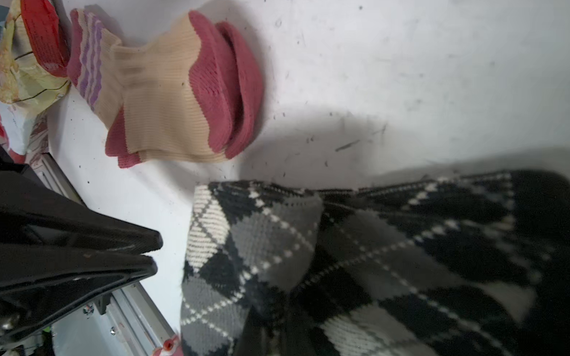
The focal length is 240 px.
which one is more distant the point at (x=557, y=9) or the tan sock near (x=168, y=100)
the tan sock near (x=168, y=100)
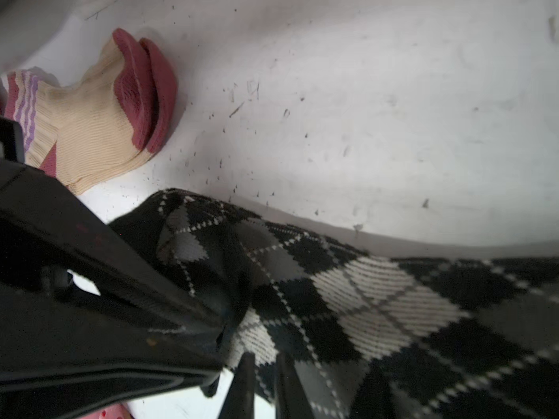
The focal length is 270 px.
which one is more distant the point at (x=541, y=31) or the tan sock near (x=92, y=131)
the tan sock near (x=92, y=131)
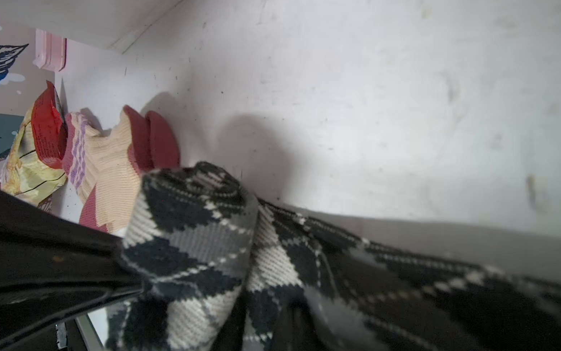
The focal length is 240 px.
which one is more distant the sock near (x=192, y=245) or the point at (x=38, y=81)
the point at (x=38, y=81)
